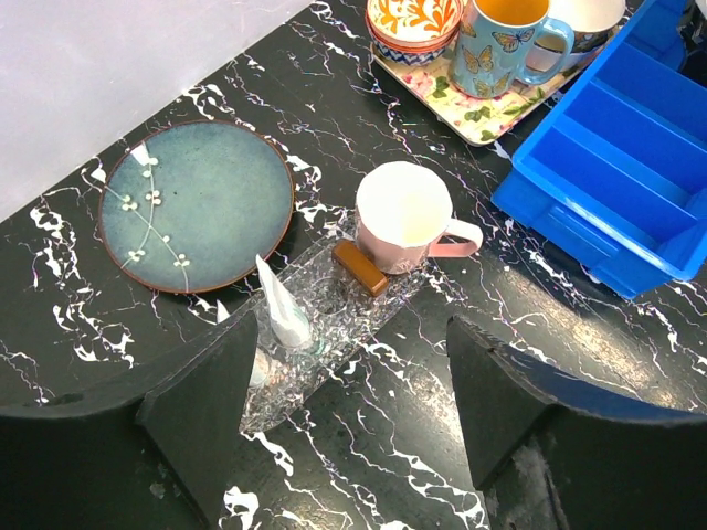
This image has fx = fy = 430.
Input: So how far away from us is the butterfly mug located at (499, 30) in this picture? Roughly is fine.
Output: It's about 45 centimetres away.
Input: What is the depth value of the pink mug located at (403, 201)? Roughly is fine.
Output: Maybe 38 centimetres.
